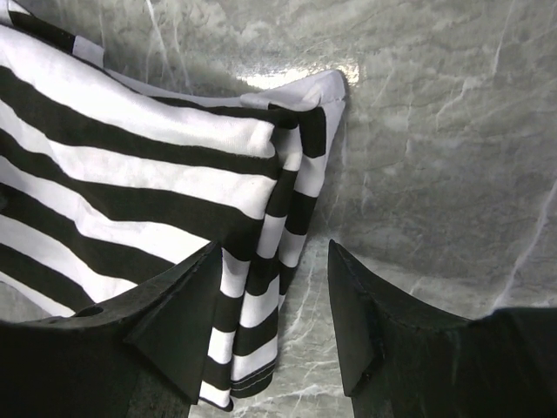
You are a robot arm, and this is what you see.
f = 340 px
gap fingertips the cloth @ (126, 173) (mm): 72
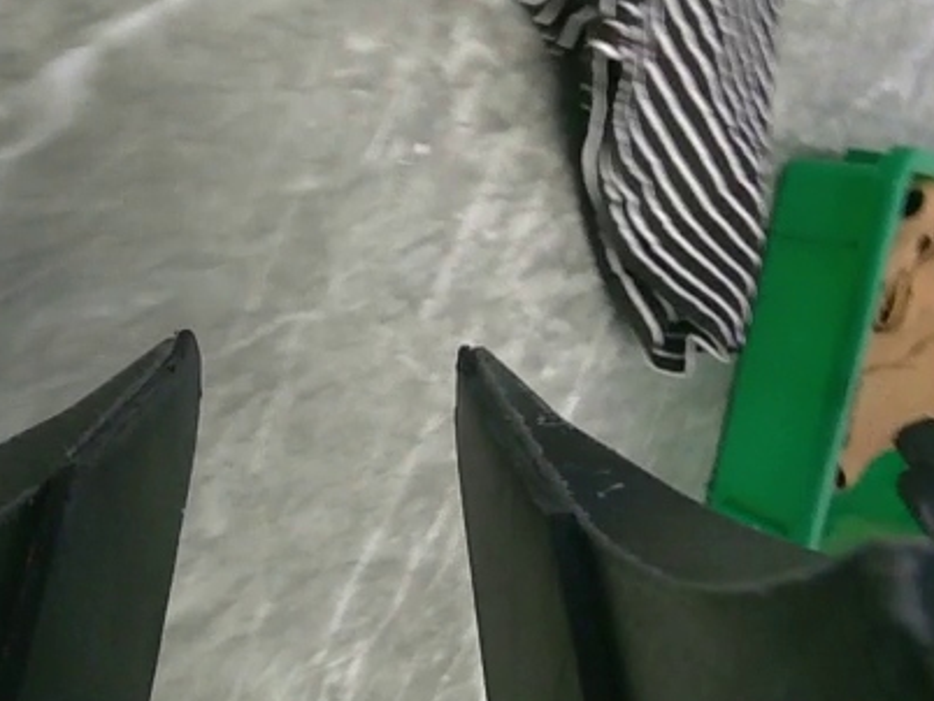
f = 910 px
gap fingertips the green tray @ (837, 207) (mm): 376
